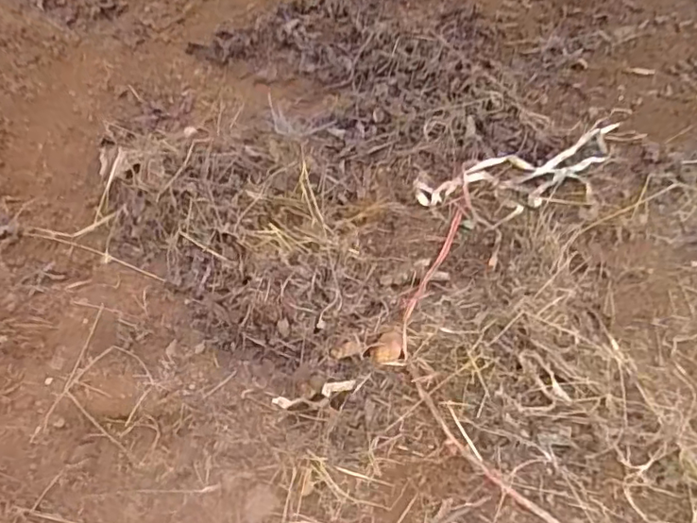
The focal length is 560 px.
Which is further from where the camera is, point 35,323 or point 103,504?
point 35,323

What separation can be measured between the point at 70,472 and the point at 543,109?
1192 millimetres

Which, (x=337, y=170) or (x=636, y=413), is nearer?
(x=636, y=413)

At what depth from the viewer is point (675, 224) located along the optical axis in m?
1.159

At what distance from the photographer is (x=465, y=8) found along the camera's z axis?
142.1 centimetres

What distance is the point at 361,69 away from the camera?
1.297 m

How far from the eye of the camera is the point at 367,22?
1.342m

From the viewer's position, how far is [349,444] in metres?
0.861

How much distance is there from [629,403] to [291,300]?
58.5 centimetres

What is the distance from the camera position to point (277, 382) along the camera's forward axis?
941 millimetres

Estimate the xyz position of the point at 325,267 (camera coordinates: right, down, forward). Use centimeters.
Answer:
(-4.1, 1.1, 99.8)

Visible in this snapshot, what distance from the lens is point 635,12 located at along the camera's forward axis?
1.496 m

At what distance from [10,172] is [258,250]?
19.84 inches

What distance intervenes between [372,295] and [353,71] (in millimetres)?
575

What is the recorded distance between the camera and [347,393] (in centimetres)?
91.2

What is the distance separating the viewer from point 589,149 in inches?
48.21

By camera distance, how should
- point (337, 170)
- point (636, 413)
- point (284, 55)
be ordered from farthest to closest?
point (284, 55) > point (337, 170) > point (636, 413)

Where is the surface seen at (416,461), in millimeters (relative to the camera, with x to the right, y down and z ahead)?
(106, 308, 865)

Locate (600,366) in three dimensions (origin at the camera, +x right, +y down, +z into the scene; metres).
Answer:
(0.425, 0.178, 0.945)

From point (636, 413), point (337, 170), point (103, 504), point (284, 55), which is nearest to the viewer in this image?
point (103, 504)

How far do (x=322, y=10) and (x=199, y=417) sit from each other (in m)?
0.986

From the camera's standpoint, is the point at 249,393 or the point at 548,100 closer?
the point at 249,393

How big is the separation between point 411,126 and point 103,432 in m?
0.819
